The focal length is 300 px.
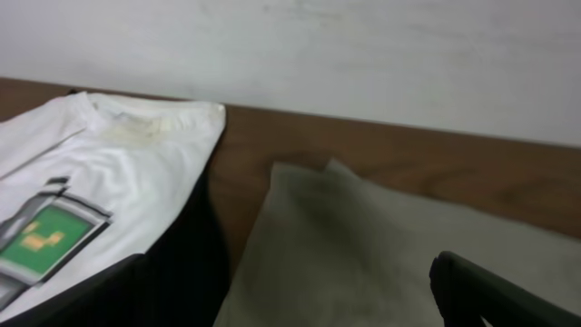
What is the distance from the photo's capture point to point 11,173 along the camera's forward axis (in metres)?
0.305

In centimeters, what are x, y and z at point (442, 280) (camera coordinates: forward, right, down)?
(9.0, 4.6, 3.6)

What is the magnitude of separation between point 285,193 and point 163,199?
129 millimetres

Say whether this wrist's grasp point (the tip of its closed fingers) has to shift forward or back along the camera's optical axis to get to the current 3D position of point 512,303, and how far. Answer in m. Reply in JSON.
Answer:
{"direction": "back", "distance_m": 0.033}

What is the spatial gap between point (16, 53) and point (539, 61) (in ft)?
2.098

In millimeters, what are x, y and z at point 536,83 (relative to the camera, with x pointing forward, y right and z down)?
(354, 295, -98)

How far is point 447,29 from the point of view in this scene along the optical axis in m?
0.311

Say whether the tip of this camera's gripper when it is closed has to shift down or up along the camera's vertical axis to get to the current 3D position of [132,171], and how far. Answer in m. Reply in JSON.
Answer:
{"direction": "up", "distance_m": 0.026}

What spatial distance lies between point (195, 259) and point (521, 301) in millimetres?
258

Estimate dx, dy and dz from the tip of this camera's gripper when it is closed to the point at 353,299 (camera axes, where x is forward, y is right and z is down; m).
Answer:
(0.182, 0.058, 0.094)

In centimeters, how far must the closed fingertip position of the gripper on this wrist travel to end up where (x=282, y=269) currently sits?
20.4

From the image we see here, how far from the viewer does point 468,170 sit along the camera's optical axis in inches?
15.21

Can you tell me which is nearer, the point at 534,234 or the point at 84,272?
the point at 84,272

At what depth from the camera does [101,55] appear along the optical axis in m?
0.371

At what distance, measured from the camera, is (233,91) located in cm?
39.9

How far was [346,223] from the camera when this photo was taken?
1.062 feet

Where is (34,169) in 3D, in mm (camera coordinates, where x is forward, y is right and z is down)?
(309, -274, 6)

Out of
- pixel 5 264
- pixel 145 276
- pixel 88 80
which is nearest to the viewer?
pixel 145 276

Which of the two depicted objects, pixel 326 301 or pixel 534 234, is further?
pixel 534 234

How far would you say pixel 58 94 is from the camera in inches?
15.54

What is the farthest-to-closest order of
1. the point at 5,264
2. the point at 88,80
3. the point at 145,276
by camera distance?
the point at 88,80 → the point at 5,264 → the point at 145,276

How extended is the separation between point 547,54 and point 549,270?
0.773 ft

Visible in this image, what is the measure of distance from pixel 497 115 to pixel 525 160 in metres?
0.076

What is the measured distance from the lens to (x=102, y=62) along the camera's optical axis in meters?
0.379

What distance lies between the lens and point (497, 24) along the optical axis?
303mm

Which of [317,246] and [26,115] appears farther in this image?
[26,115]

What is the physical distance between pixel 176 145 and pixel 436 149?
1.107ft
